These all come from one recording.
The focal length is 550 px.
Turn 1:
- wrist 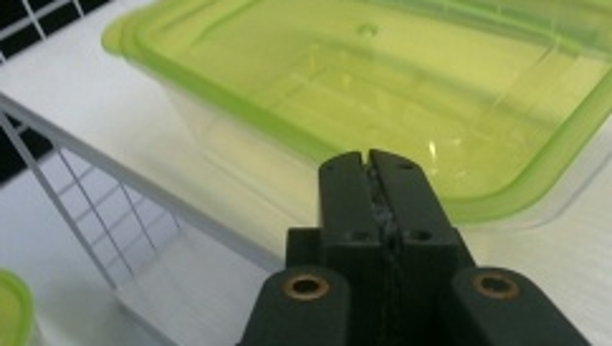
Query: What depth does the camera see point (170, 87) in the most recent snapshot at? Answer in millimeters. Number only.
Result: 169
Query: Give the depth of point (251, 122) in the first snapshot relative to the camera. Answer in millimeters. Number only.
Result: 144
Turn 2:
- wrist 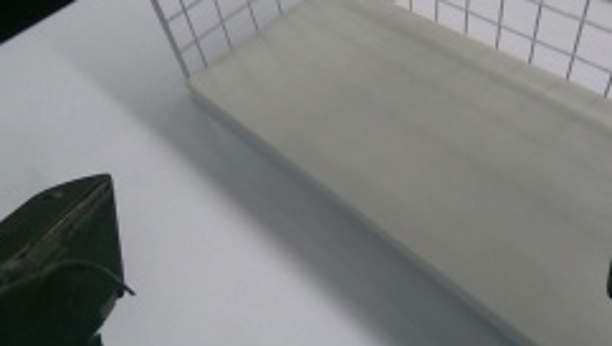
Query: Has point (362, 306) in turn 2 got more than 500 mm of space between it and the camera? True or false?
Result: False.
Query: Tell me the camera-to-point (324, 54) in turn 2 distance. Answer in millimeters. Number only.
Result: 386
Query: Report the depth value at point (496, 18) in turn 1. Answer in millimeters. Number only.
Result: 199
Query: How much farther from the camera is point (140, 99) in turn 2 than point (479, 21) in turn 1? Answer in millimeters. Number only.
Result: 210
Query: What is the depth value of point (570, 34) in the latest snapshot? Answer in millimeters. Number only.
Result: 377
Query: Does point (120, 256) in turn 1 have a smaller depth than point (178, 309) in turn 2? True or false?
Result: False.
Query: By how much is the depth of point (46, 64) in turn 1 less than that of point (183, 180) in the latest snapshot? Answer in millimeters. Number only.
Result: 78
